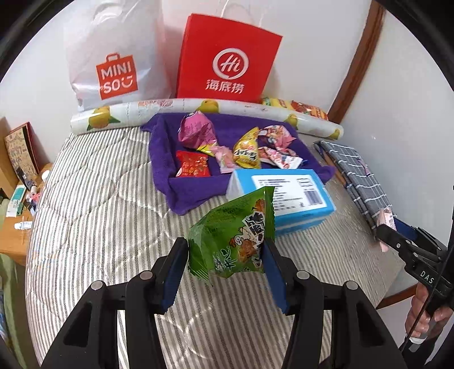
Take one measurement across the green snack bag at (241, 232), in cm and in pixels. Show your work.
Actual size ≈ 6.3 cm
Edges: (188, 235), (274, 231)
Size in pixels = sqrt((274 - 188)^2 + (235 - 231)^2) = 86 px
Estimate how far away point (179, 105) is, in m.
0.333
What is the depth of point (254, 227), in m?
0.116
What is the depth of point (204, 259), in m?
0.106
